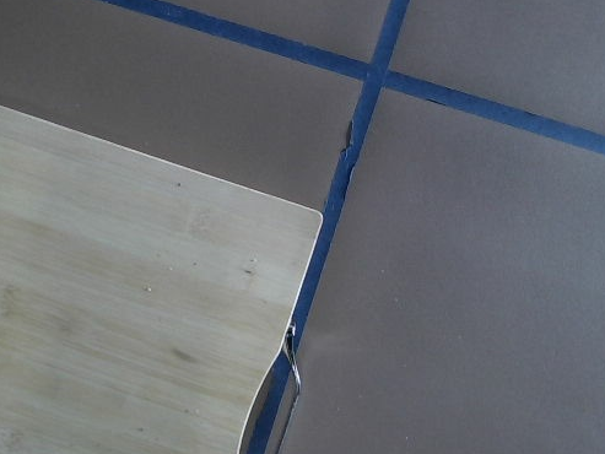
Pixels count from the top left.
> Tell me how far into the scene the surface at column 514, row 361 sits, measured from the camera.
33.3 centimetres.
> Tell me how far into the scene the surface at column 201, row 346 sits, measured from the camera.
31.6 centimetres.
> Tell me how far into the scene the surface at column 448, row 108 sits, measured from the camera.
32.7 centimetres.
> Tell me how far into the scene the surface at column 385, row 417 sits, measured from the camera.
33.1 centimetres.
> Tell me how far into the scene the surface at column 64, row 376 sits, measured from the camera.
31.3 centimetres.
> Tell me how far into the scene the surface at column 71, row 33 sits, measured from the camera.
31.9 centimetres.
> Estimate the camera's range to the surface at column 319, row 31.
32.4 centimetres.
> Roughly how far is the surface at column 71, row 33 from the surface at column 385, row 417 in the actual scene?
28.6 centimetres.
